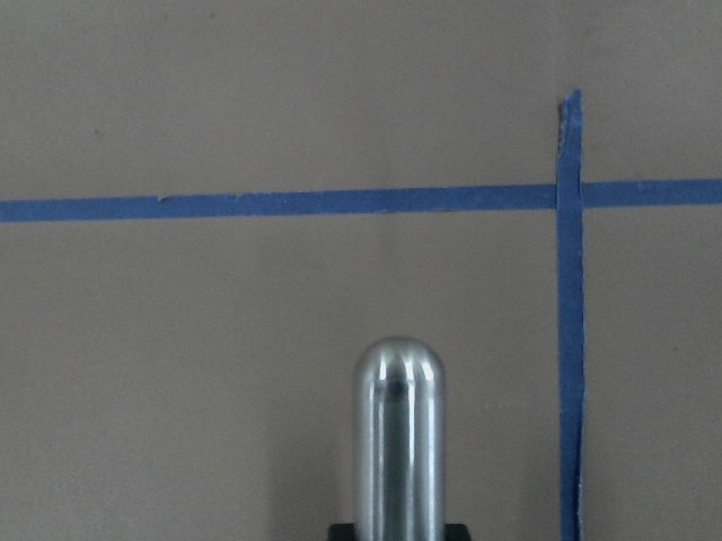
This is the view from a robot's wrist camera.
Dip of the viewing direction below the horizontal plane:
83 deg
